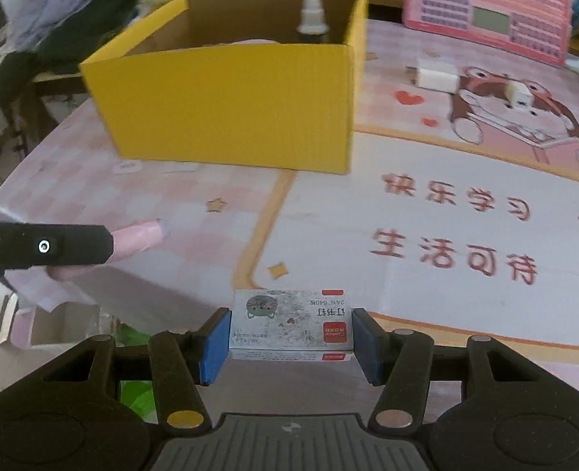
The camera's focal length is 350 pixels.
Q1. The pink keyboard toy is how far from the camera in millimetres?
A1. 470 mm

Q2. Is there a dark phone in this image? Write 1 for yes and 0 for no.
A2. 0

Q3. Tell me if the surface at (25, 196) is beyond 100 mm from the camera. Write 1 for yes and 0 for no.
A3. 1

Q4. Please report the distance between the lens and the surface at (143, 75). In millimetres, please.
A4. 255 mm

